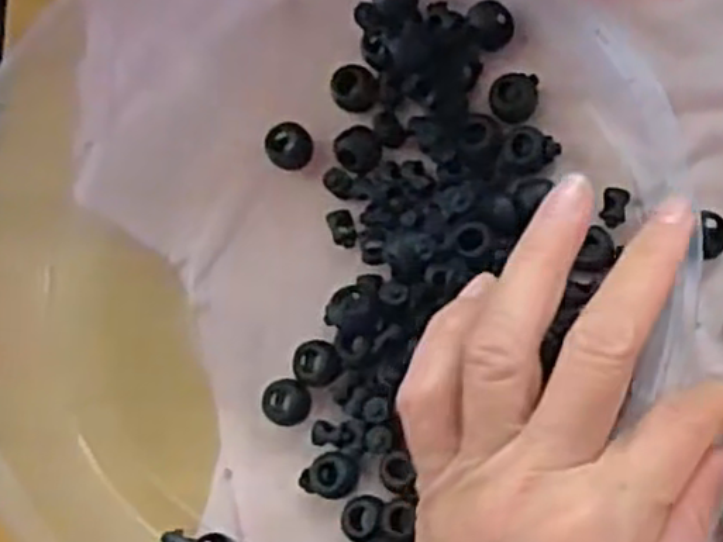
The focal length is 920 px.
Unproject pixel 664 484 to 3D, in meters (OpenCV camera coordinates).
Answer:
(0.073, 0.052, 0.210)

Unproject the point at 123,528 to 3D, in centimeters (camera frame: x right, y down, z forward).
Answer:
(-7.7, 8.7, 32.7)

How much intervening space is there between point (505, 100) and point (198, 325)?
133mm

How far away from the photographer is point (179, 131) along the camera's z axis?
362 millimetres

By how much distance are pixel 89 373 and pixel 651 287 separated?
20.9 centimetres

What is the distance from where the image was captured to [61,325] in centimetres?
35.7

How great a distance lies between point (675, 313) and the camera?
28.0 centimetres

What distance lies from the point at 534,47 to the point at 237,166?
0.113 m

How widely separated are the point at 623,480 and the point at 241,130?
0.655ft

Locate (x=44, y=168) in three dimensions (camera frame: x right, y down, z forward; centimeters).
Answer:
(-10.7, -3.4, 37.1)

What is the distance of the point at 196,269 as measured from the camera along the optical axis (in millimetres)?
348

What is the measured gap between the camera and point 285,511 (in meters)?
0.319

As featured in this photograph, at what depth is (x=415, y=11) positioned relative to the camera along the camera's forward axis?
0.330 m

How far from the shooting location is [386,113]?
1.084 ft

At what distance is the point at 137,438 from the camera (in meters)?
0.339

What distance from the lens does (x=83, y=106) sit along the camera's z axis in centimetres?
37.3

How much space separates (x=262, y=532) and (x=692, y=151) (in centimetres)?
19.2

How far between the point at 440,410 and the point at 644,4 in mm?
158
